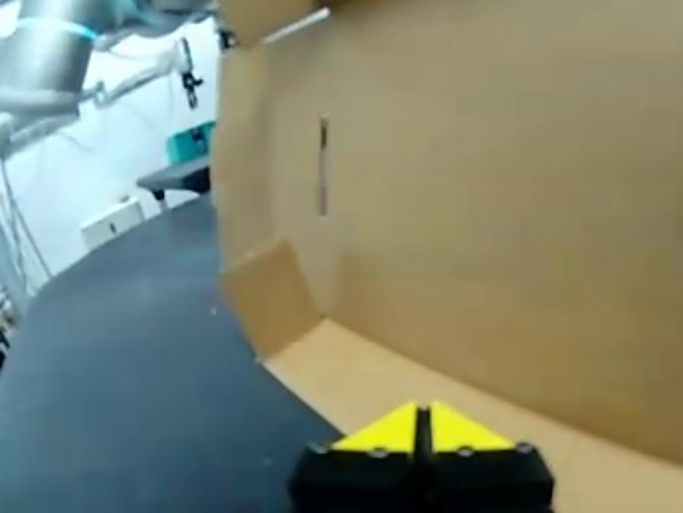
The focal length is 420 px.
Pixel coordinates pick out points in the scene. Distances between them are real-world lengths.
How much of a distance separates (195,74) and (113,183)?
92.1 centimetres

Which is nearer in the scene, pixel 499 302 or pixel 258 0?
pixel 499 302

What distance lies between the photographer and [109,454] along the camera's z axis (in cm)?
14.1

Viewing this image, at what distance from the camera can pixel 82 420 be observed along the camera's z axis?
0.167m

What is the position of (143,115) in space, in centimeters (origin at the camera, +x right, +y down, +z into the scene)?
(-118.6, -79.1, 212.8)

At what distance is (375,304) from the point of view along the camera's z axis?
0.159 metres

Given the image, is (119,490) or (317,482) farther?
(119,490)

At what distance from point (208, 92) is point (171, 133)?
35.7 cm

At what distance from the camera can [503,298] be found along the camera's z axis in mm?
109

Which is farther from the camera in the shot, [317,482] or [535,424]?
[535,424]

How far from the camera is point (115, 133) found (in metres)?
2.165

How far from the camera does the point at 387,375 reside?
145 millimetres

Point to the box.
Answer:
(606, 137)

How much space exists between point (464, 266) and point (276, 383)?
90mm

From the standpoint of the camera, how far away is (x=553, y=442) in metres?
0.095

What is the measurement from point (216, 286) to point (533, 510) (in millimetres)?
245

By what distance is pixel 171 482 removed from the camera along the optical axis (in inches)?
4.81

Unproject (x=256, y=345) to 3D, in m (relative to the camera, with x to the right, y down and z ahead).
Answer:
(-0.038, 0.039, 0.177)
